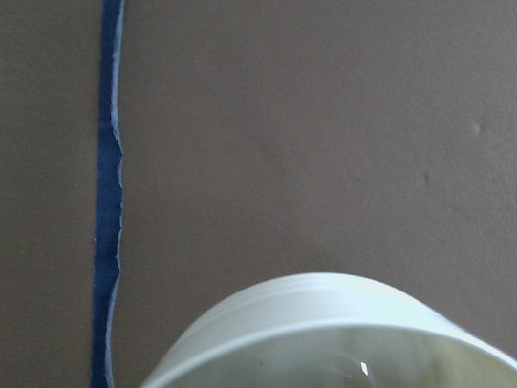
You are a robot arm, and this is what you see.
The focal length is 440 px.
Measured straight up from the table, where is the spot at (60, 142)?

Its height is 0.000 m.

